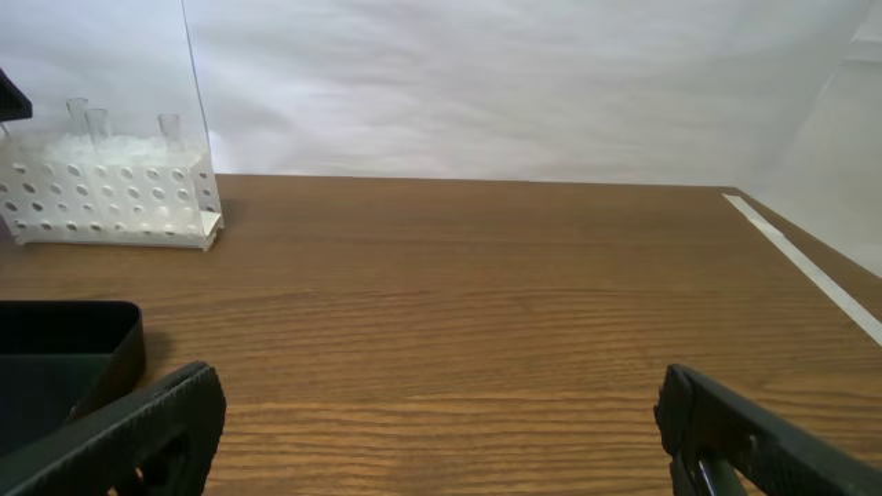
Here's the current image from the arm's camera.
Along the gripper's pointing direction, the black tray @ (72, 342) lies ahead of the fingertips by 13.8 cm.
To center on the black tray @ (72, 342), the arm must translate left.
